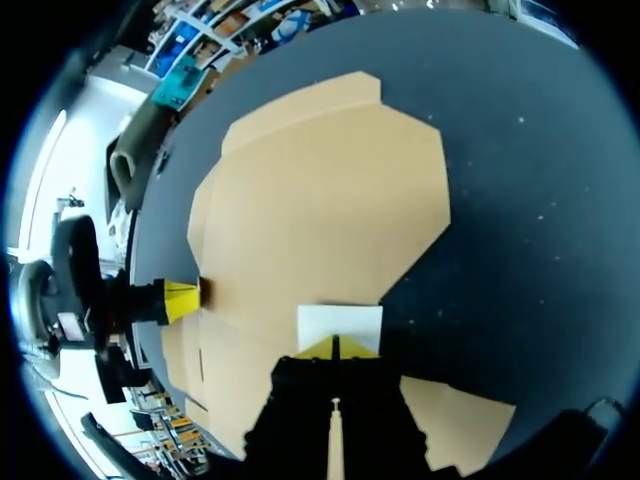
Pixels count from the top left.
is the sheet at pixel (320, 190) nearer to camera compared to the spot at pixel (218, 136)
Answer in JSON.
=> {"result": true}
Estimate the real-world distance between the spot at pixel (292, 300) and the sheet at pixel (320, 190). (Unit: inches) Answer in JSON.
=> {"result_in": 2.9}
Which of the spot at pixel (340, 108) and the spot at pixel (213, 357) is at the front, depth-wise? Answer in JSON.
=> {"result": "spot at pixel (340, 108)"}
